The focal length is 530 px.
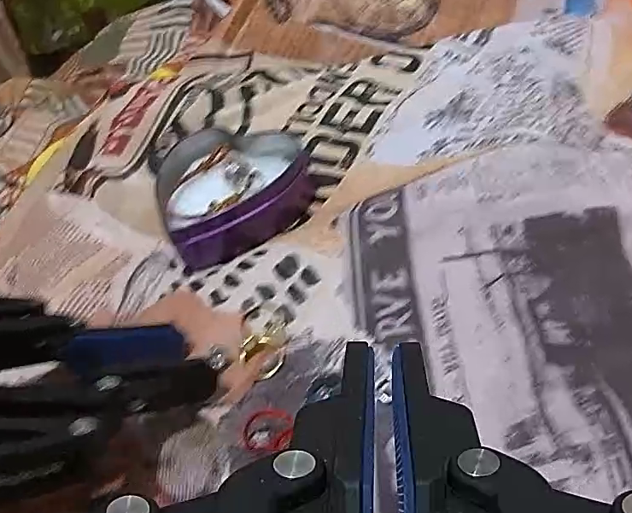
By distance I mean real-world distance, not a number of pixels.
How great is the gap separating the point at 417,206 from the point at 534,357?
0.315ft

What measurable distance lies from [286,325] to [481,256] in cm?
9.5

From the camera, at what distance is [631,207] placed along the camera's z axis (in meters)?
0.242

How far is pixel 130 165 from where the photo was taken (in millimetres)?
394

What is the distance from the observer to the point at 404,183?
0.296 m

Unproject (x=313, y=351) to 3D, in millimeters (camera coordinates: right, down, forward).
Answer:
(-1, 39, 217)

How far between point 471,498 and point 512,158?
0.754ft

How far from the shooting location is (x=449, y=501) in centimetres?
7.4

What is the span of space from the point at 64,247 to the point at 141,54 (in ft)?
2.843

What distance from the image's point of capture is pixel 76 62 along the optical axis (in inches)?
44.07

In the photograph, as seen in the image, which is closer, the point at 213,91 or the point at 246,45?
the point at 213,91

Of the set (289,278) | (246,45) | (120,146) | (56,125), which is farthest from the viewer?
(56,125)

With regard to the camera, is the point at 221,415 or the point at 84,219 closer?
the point at 221,415

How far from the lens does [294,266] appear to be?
0.817ft

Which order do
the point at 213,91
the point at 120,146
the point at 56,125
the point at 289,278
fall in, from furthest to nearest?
the point at 56,125 > the point at 213,91 > the point at 120,146 > the point at 289,278

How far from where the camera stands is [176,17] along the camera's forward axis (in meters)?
1.050

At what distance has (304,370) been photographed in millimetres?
211

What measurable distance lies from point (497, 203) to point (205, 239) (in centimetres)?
16.3

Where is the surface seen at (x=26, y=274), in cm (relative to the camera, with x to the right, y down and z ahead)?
(-20.4, 1.5, 33.2)

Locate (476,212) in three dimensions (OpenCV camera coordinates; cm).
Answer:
(7.9, -2.2, 25.2)

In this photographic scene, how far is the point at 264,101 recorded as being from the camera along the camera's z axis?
400mm

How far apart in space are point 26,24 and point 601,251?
189.5cm

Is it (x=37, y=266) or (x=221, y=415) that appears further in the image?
(x=37, y=266)
